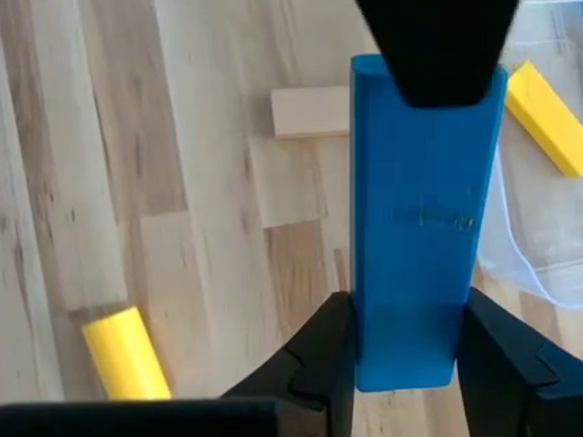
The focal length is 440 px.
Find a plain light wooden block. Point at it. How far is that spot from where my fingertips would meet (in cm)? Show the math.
Where the fingertips would meet: at (400, 307), depth ~ 10.9 cm
Plain light wooden block: at (310, 109), depth ~ 28.8 cm
Forward = object depth - fingertip depth = 28.8 - 10.9 = 17.9 cm
Right of the fingertips ~ -4.1 cm
Down from the fingertips ~ -10.0 cm
Total distance = sqrt(forward**2 + right**2 + down**2) = sqrt(17.9**2 + (-4.1)**2 + (-10.0)**2) = 20.9 cm
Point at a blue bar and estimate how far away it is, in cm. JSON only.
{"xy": [421, 148], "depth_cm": 7.7}
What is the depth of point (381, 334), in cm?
9.6
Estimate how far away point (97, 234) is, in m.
0.268
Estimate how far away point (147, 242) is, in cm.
27.5
